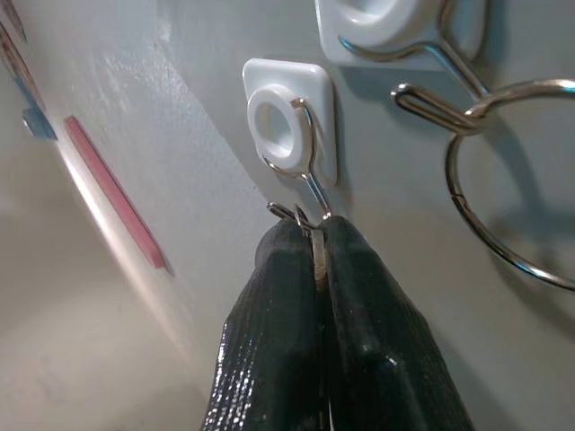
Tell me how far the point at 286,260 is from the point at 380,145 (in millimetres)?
44

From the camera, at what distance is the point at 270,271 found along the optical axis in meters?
0.070

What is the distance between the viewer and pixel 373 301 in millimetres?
64

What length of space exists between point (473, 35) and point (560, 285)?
50mm

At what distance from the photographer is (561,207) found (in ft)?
0.227

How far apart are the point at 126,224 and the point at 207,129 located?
0.422 m

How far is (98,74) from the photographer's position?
0.320 m

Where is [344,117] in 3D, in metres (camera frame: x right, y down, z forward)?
(0.016, -0.027, 0.103)

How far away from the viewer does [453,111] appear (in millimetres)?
64

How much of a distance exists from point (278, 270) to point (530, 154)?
0.052 metres

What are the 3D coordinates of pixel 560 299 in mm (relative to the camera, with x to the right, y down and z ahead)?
(57, 18, 77)

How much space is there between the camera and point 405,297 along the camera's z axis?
0.068 metres

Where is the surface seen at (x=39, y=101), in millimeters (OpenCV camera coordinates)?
(-550, -249, 796)

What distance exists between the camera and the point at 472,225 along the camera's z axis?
7.8cm

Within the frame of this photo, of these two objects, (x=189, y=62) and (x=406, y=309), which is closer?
(x=406, y=309)

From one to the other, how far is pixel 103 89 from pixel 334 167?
0.978ft

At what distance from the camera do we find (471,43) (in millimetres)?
63

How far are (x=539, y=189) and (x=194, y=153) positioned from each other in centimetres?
19.0

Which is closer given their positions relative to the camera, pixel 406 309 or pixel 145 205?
pixel 406 309

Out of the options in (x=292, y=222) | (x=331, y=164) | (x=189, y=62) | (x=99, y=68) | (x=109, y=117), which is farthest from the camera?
(x=109, y=117)

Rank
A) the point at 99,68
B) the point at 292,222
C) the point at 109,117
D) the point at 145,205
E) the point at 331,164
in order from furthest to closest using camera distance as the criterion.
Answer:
the point at 145,205
the point at 109,117
the point at 99,68
the point at 331,164
the point at 292,222

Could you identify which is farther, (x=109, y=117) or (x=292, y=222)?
(x=109, y=117)

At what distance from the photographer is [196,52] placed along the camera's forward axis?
0.519ft
